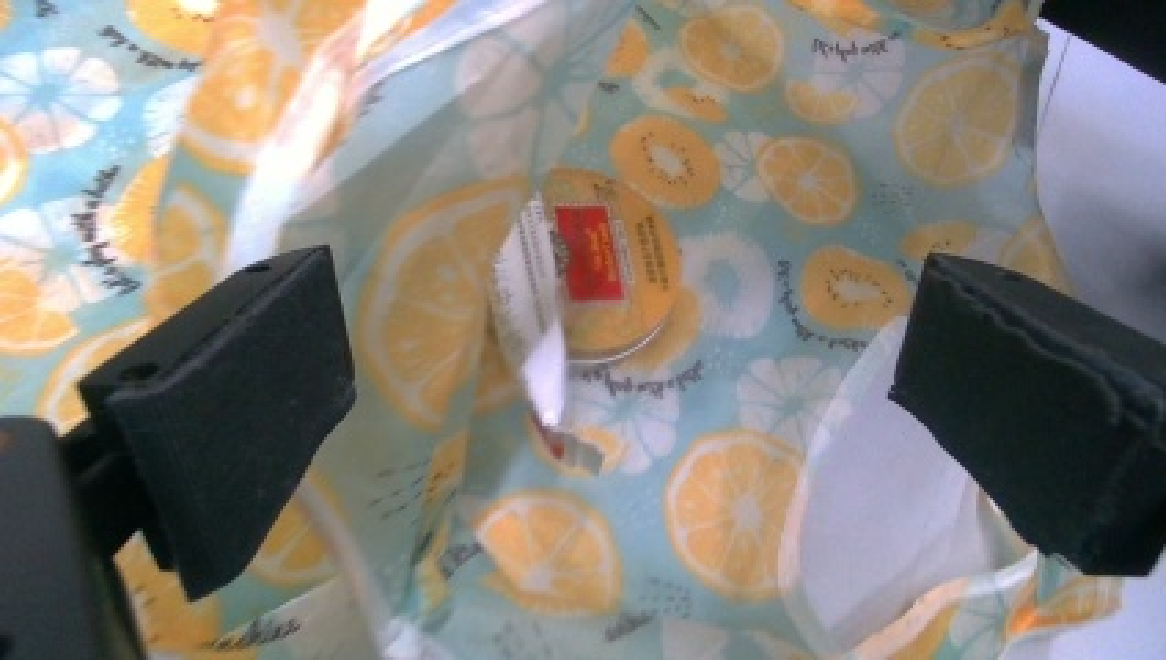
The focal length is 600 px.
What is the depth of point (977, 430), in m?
0.076
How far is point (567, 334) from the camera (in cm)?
18.2
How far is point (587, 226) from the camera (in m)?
0.202
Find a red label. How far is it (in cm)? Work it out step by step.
Position in the image: (606, 268)
Opposite edges: (567, 256), (613, 248)
Size in pixels = √((613 - 567)² + (256 - 248)²) = 47 px
Physical size ≈ 1.6 cm
Distance from the camera = focal length · physical size / size in pixels = 600 · 1.6 / 47 = 20.4 cm
